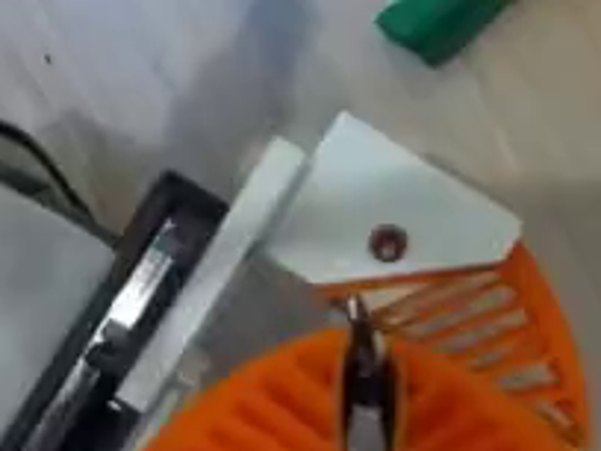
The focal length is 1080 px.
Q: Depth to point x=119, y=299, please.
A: 250 mm
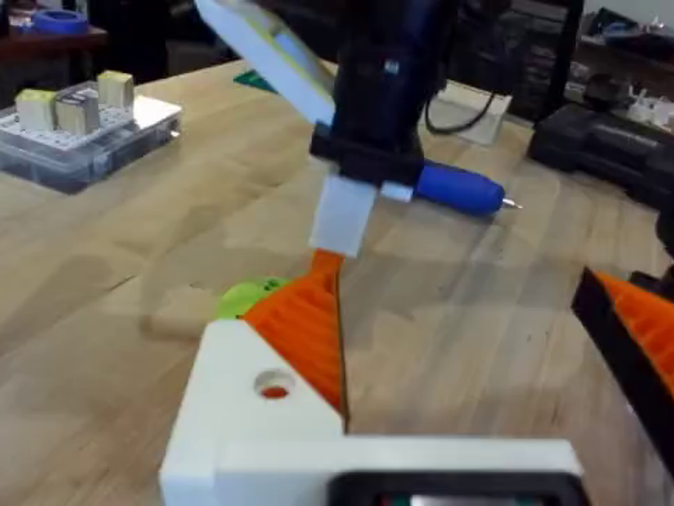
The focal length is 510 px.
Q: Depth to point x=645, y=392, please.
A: 130 mm
